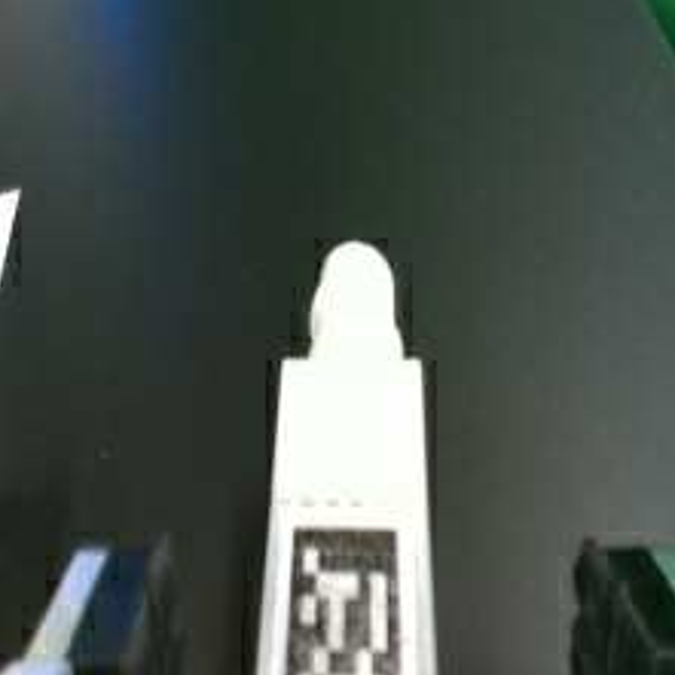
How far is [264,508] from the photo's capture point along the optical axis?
0.126m

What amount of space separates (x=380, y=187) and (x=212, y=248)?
0.058 m

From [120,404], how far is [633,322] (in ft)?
0.487

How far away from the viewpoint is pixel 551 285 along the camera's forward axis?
145mm

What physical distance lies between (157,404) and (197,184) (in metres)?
0.053

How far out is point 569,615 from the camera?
4.36 inches

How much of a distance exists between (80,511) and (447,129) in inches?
5.32

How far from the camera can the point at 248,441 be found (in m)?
0.133

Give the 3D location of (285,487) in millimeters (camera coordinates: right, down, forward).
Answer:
(-10, 16, 94)

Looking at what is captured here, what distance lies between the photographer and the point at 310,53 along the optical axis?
197 millimetres

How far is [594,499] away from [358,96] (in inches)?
4.47

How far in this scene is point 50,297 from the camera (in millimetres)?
158

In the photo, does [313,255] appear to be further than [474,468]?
Yes

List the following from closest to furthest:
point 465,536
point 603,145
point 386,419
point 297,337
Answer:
1. point 386,419
2. point 465,536
3. point 297,337
4. point 603,145

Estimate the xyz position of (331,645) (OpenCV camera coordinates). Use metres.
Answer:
(-0.001, 0.029, 0.082)

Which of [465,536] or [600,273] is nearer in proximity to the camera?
[465,536]

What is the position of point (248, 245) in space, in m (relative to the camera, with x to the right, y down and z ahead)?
(-0.029, -0.017, 0.160)

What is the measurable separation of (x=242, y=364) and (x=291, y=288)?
2.1 cm

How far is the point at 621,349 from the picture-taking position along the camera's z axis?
13.5 cm

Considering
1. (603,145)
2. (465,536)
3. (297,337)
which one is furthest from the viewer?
(603,145)

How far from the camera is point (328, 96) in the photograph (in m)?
0.186

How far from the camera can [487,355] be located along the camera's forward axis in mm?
138
